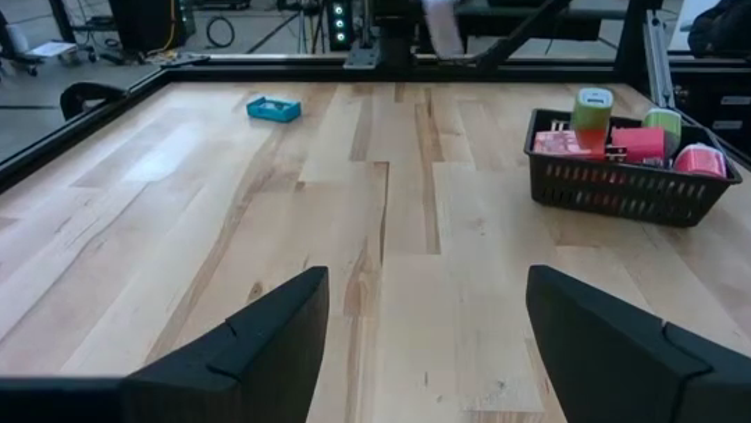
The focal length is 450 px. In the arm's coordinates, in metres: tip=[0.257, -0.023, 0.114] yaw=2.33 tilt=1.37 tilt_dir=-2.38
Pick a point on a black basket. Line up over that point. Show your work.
Black basket: pixel (632, 187)
Where the gripper would land: below the image
Gap right in the image ≈ 0.179 m
Gap up in the image ≈ 0.227 m
Image right, in the arm's axes = (cos(yaw), sin(yaw)) = (cos(2.33), sin(2.33)) = (-0.688, 0.725)
Image up, in the arm's axes = (-sin(yaw), cos(yaw)) = (-0.725, -0.688)
Move = gap right × image right + gap up × image up = 0.179 × (-0.688, 0.725) + 0.227 × (-0.725, -0.688) = (-0.288, -0.026) m
Target = tip + move = (0.257, -0.023) + (-0.288, -0.026) = (-0.031, -0.049) m
Length of the move = √((-0.288)² + (-0.026)²) = 0.289 m
Lined up before moving (within 0.02 m)? 0.289 ≥ 0.02, so no
